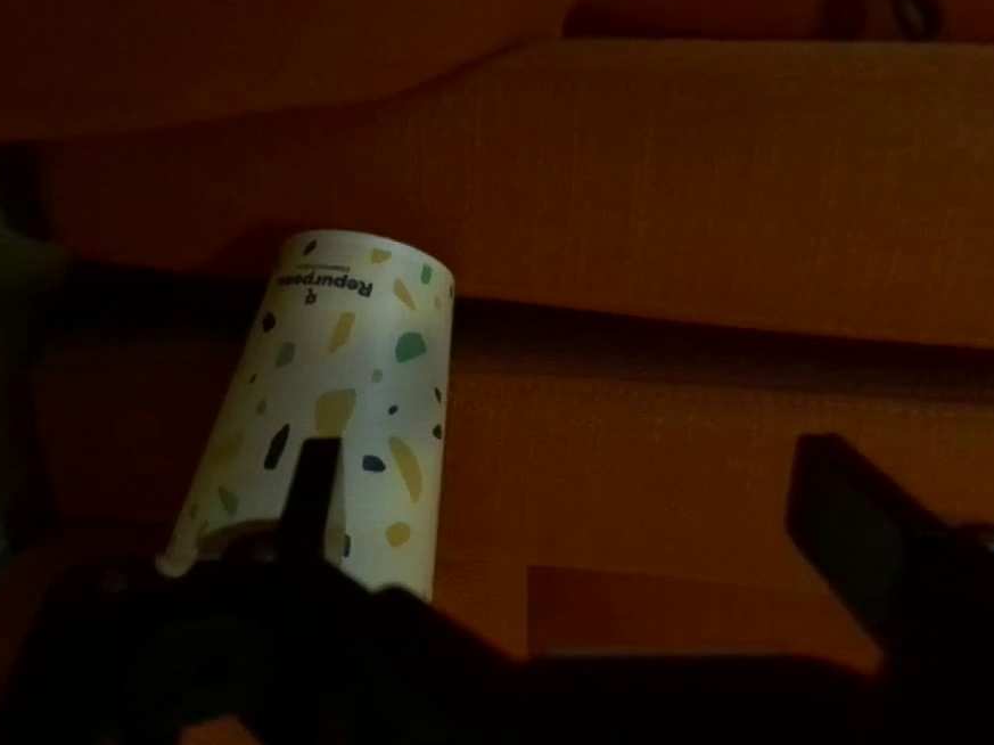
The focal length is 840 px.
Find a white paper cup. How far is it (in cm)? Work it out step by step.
Position in the image: (342, 376)
Endpoints: (224, 400), (443, 420)
Size in the image = sqrt((443 - 224)**2 + (420 - 400)**2) = 220 px
Actual size ~ 6.6 cm
Depth = focal length * actual size / size in the image = 840 * 6.6 / 220 = 25.2 cm
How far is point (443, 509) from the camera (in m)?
0.315
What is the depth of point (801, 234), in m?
0.252
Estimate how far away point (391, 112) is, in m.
0.271
